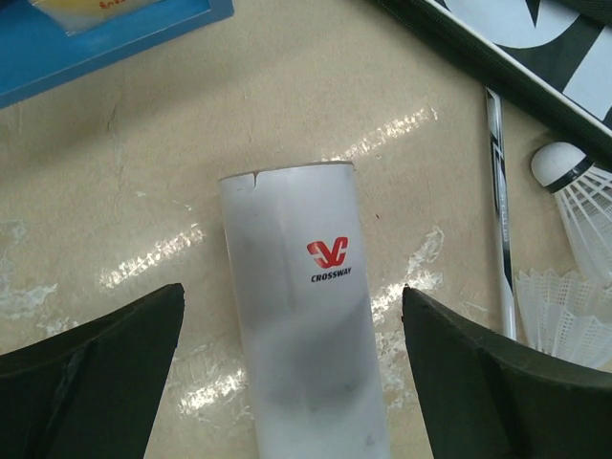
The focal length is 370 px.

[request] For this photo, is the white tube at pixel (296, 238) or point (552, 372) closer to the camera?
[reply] Point (552, 372).
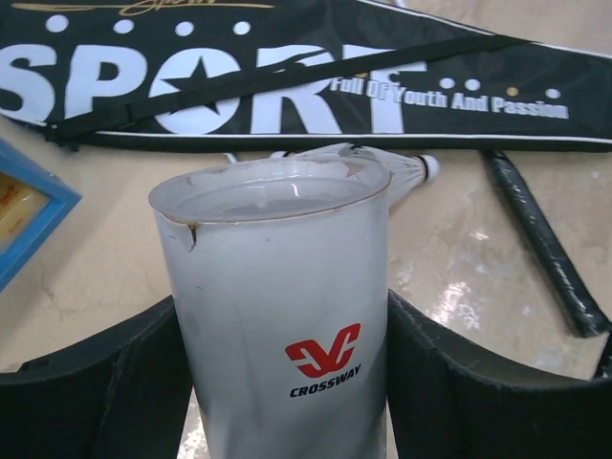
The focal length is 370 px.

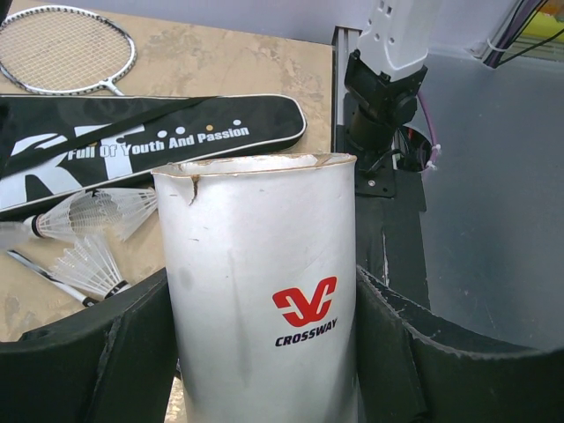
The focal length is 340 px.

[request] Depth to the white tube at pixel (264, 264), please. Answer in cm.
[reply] 8.7 centimetres.
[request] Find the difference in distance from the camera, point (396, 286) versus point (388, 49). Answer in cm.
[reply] 5.5 centimetres.
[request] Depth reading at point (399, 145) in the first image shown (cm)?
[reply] 22.1 centimetres.
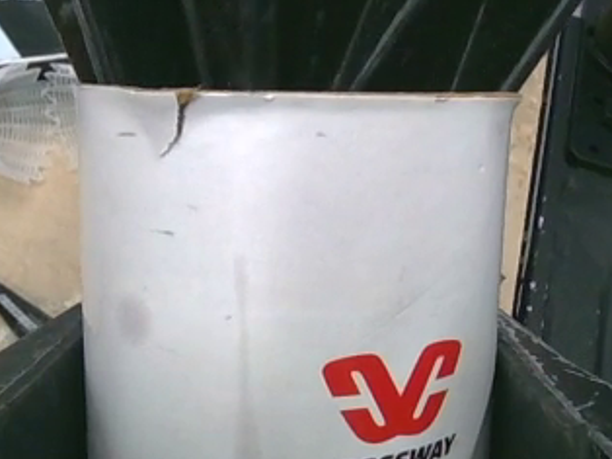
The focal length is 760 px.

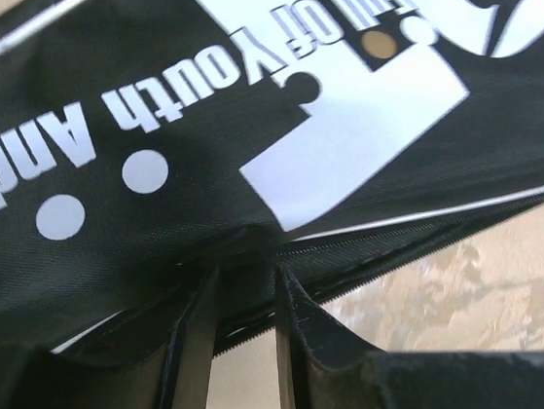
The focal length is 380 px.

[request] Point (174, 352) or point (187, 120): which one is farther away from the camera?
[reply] Point (187, 120).
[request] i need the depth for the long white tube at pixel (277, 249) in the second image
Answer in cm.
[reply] 8.4 centimetres.
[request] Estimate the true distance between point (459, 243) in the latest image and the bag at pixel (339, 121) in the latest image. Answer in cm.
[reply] 10.8 centimetres.
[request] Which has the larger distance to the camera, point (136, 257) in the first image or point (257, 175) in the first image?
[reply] Point (136, 257) in the first image.
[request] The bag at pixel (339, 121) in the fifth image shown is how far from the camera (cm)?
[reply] 15.3 centimetres.
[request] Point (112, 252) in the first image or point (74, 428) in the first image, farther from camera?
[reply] Point (112, 252) in the first image.
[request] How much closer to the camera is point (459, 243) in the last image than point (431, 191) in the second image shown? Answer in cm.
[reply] 15.9 centimetres.
